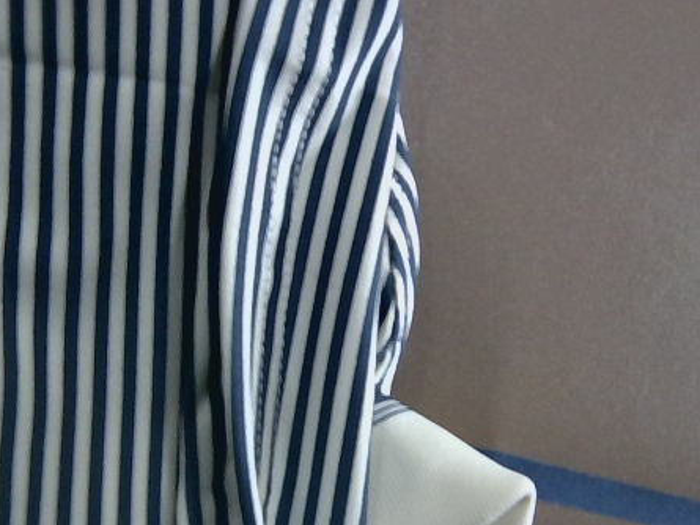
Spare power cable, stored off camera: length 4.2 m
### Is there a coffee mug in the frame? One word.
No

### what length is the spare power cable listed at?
4.2 m

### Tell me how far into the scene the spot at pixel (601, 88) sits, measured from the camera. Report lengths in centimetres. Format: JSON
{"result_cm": 19.8}

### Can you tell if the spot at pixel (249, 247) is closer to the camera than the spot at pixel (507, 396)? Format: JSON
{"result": true}

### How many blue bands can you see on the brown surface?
There is one blue band.

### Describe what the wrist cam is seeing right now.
A navy and white striped piece of fabric, possibly a garment, fills the left side with folds and a stitched seam. A plain cream piece of fabric sticks out near the bottom. The surface on the right is plain brown with a blue band in the lower corner.

